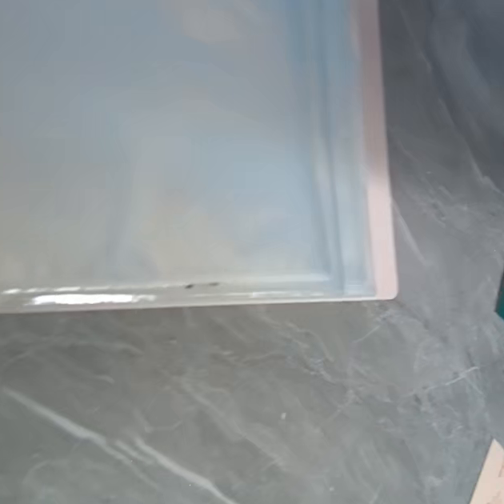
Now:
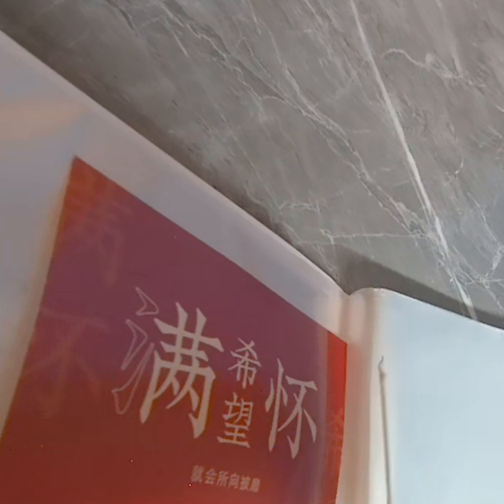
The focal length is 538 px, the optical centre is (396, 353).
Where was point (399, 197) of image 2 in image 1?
out of view
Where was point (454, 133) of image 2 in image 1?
out of view
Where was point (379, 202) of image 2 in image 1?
out of view
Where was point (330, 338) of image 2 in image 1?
out of view
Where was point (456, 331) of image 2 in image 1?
out of view
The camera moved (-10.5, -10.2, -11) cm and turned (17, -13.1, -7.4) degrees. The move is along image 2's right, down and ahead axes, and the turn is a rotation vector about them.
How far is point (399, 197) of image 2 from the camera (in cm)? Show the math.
In image 1: out of view, so can't triangulate
Depth ~ 30.8 cm
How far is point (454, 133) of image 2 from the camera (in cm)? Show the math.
In image 1: out of view, so can't triangulate
Depth ~ 34.1 cm
